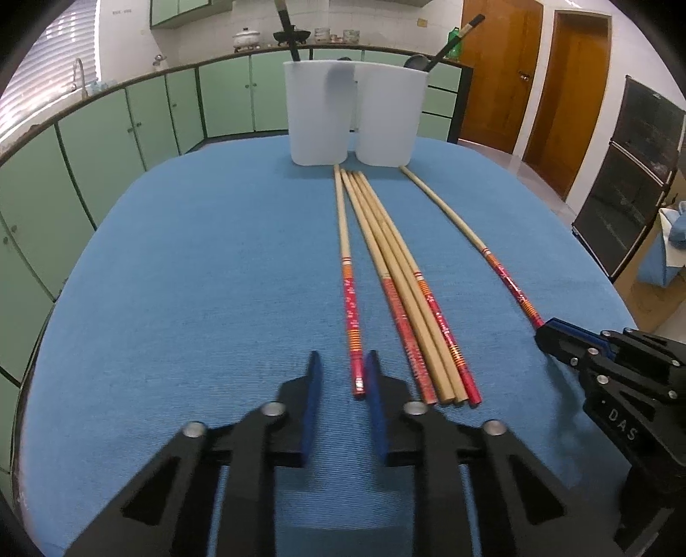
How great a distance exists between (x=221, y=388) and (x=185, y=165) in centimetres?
32.6

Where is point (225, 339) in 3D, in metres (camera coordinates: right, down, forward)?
(-0.064, 0.026, 0.132)

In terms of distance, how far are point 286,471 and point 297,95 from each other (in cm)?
29.0

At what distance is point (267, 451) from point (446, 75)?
2.196m

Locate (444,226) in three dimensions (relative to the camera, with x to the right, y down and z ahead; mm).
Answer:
(88, -57, 210)

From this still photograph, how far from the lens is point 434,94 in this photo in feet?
4.800

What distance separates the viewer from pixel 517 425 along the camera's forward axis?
10.5 centimetres

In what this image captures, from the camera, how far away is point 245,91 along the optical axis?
4.874 ft

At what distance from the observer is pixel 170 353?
0.123m

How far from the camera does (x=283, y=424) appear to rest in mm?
74

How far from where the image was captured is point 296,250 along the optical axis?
0.589ft

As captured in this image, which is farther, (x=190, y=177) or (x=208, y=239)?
(x=190, y=177)

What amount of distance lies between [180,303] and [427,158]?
0.334 m

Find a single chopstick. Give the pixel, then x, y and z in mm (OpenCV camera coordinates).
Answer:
(355, 342), at (6, 26, 133)

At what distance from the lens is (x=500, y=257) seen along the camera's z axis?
0.190 m

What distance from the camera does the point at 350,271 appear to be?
6.53 inches

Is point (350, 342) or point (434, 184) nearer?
point (350, 342)

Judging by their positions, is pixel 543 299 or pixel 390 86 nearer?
pixel 543 299
